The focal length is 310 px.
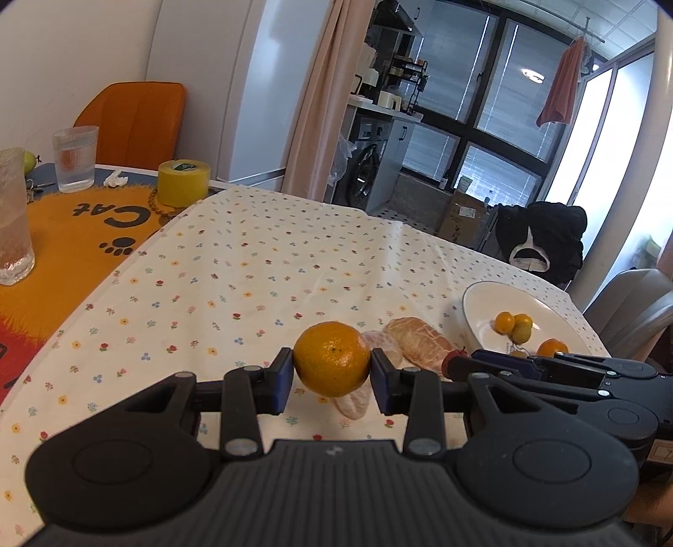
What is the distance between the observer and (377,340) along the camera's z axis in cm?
25.5

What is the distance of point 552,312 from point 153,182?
643 millimetres

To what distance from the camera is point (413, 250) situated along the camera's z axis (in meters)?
0.470

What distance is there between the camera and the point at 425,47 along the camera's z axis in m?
2.212

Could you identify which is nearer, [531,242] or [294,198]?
[294,198]

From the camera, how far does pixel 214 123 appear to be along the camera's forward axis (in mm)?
822

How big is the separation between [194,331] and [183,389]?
14.8cm

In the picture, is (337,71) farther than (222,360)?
Yes

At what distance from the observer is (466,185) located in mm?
2517

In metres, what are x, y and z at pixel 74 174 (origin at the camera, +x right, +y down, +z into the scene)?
(-0.414, -0.171, 0.351)

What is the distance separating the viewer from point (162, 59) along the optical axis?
2.567 ft

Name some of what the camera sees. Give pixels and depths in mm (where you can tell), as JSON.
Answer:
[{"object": "cream floral tablecloth", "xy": [261, 269], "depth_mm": 319}, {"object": "orange cat-print mat", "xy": [63, 236]}]

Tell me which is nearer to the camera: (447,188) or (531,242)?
(531,242)

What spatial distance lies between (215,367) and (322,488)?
17.3cm

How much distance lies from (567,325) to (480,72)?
9.043 feet

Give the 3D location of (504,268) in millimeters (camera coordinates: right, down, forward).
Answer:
(321, -23, 526)

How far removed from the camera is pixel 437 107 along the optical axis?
241.7 centimetres

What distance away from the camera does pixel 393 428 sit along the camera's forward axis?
0.208 m
